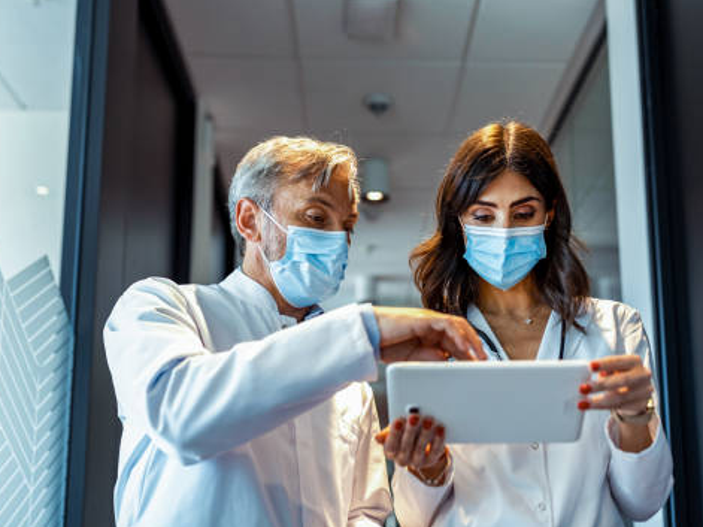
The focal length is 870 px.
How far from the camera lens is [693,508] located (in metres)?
2.49

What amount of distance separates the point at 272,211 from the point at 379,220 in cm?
524

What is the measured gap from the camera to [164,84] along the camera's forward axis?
380 cm

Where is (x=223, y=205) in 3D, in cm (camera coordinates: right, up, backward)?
(-91, 41, -615)

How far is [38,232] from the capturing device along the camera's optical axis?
2179 millimetres

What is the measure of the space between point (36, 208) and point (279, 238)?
0.87 meters

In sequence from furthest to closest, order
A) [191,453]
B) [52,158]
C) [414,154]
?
[414,154] → [52,158] → [191,453]

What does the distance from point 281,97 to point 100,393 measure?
7.73 feet

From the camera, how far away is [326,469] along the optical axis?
1460 mm

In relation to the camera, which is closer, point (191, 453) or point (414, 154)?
point (191, 453)

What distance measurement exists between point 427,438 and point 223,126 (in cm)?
381

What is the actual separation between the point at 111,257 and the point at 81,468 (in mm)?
610

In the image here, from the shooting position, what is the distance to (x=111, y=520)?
2.56m

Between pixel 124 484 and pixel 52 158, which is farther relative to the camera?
pixel 52 158

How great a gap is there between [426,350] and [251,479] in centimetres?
34

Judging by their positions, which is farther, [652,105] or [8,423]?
[652,105]

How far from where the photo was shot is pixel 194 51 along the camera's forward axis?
12.8 feet

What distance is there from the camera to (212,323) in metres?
1.46

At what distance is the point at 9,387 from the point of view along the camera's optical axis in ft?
6.39

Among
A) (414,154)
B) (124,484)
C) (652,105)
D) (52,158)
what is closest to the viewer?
(124,484)

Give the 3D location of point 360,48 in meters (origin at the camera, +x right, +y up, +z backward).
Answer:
(0.04, 0.95, -3.83)

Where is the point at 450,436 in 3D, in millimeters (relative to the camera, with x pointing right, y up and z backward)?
(137, -240, -1206)

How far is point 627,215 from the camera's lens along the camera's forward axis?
3015 millimetres
